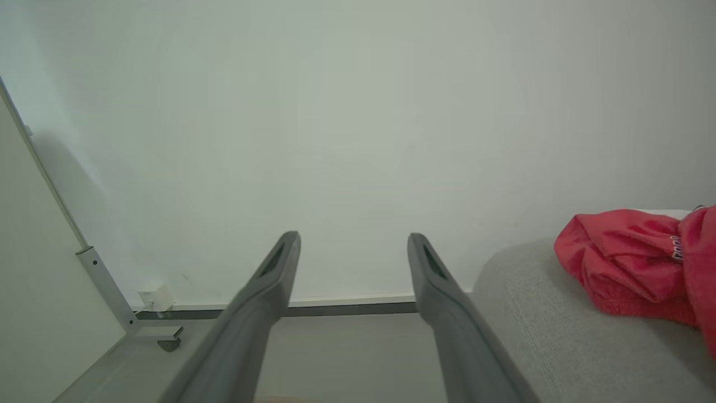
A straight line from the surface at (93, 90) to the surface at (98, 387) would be eighty-four centimetres long.
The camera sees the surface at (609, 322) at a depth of twenty-five centimetres.
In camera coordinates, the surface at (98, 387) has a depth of seventy-six centimetres.
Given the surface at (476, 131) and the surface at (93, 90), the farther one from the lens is the surface at (93, 90).
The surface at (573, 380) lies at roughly twenty-three centimetres from the camera.
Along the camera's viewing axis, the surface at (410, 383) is sixty-one centimetres out.
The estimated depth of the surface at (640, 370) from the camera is twenty-one centimetres.
